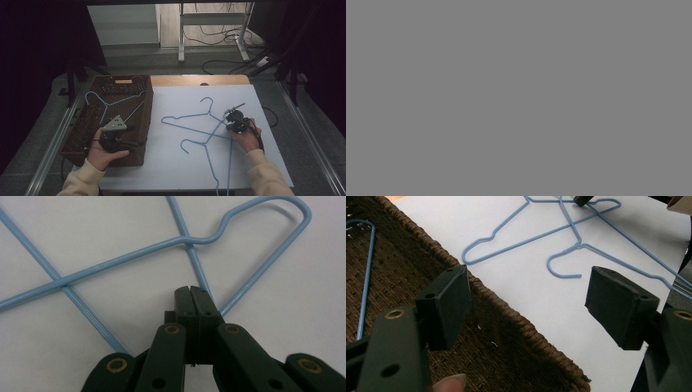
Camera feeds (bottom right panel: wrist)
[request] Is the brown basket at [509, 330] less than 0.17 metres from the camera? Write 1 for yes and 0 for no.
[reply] 1
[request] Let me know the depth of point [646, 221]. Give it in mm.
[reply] 394
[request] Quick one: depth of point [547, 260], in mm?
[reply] 306
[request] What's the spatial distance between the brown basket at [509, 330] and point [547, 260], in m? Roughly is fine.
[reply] 0.20
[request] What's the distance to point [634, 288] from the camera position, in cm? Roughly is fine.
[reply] 8
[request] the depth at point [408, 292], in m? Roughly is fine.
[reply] 0.24
